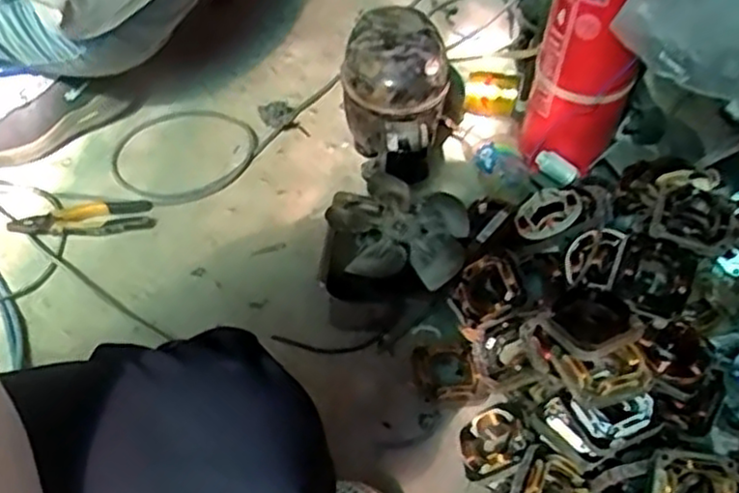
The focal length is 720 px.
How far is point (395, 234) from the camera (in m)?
0.907
